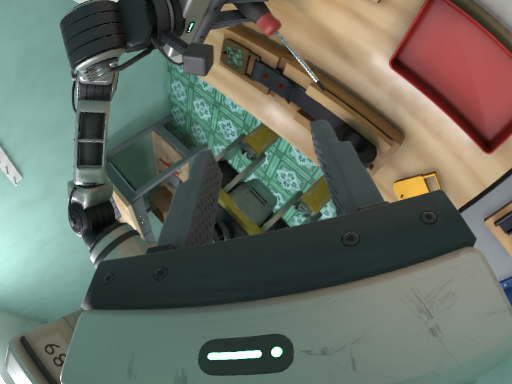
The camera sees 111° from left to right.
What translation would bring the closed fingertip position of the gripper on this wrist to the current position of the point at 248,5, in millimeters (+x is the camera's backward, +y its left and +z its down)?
(-131, 14, -215)

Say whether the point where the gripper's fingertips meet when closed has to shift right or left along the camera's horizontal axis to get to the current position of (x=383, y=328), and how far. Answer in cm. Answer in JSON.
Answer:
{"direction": "right", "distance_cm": 1.9}

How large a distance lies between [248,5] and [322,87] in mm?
146

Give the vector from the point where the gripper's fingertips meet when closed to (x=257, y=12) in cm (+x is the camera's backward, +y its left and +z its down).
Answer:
(-13.4, 0.2, -20.5)

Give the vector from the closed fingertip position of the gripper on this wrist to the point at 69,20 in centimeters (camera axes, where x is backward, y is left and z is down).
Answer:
(-0.7, 16.9, -12.7)

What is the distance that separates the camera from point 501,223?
0.278 metres

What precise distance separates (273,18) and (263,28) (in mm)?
19

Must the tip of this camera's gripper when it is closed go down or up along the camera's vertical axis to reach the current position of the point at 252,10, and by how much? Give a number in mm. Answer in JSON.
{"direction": "up", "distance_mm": 209}

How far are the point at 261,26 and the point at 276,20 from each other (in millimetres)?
21

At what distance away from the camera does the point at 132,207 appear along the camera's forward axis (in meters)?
1.913

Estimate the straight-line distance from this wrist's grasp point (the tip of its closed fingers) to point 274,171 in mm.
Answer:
1759

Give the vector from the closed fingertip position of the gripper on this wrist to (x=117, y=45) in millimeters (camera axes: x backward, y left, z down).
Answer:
(-40, 129, -108)

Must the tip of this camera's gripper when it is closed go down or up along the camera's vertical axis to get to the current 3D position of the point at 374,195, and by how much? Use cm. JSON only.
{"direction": "down", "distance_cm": 2.6}

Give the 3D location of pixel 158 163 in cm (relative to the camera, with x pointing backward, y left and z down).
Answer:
(-266.7, 103.5, -30.3)

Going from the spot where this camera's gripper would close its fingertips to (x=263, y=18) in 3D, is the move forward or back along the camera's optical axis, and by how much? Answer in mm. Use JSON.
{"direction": "forward", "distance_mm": 137}

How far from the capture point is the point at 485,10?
16.7 centimetres

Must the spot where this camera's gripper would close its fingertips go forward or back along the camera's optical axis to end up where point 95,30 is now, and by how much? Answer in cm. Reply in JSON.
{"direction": "forward", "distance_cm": 1.9}

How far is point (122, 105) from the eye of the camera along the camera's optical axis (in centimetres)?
187.8

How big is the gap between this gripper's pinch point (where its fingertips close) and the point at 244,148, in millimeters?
670

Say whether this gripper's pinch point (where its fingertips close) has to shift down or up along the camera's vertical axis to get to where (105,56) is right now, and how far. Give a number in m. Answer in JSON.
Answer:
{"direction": "up", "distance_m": 0.098}
